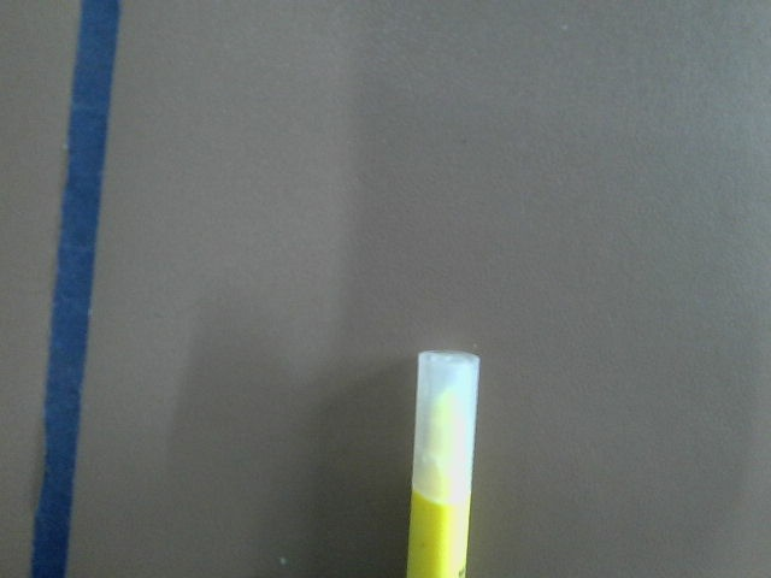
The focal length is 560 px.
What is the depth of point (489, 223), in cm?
14.7
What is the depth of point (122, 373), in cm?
15.1
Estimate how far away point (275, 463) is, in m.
0.15
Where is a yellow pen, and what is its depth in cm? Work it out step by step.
Position in the image: (448, 373)
Opposite edges: (414, 463), (471, 466)
Apparent span = sqrt((471 - 414)**2 + (466 - 463)**2) = 57 px
Physical span ~ 1.5 cm
Distance from the camera = focal length * physical span / apparent span = 560 * 1.5 / 57 = 14.7 cm
